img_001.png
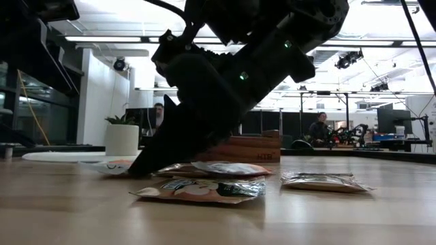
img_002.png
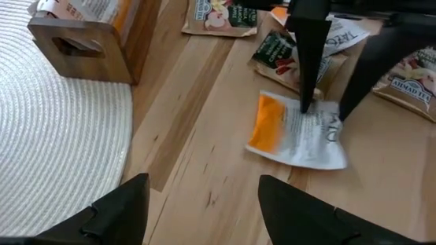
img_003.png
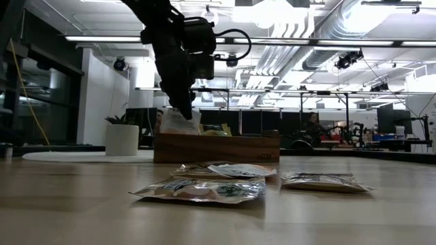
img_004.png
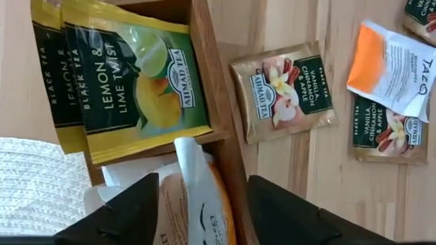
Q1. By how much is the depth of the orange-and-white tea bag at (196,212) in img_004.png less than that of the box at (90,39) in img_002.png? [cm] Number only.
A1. 8.4

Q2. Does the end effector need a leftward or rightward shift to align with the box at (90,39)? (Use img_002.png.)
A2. left

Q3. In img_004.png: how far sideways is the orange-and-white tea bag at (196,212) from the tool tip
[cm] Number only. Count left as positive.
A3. 0.5

